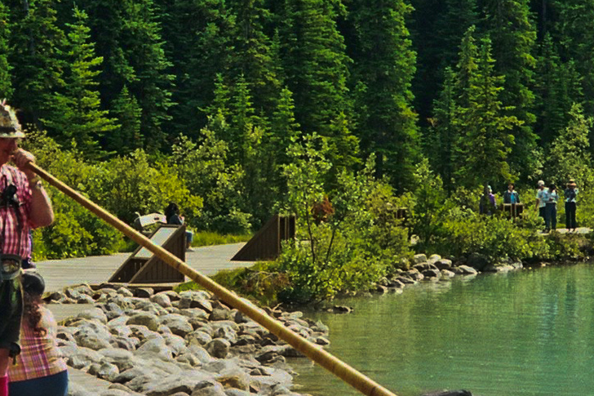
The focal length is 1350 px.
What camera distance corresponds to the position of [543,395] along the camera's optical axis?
1784cm

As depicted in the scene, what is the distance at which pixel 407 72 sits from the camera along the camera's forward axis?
6681cm

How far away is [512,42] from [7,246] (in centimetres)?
6613

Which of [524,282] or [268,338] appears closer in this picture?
[268,338]

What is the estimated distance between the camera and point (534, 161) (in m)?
63.9

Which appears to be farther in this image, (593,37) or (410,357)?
(593,37)

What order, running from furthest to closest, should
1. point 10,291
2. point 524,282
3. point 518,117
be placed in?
1. point 518,117
2. point 524,282
3. point 10,291

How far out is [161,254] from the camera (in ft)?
29.2

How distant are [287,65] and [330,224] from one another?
36143mm

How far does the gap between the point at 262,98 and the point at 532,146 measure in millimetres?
14258

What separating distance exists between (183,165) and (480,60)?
56.2 ft

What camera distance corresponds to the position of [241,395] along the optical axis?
549 inches

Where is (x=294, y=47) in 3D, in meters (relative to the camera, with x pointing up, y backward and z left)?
(7.29, -65.55, 0.13)

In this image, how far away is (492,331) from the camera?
24.7m

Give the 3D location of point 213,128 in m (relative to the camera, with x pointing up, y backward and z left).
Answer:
(2.61, -50.86, 3.15)

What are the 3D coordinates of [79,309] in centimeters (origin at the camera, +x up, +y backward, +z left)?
(-172, -2077, 334)

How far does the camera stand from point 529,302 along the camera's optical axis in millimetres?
30391

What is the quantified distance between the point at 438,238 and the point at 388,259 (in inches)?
270

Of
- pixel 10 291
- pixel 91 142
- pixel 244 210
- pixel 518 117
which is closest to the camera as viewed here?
pixel 10 291

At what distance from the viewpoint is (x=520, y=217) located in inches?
1740

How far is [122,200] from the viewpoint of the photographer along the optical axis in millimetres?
37071

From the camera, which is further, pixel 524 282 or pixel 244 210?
pixel 244 210

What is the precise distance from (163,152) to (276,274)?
124 ft
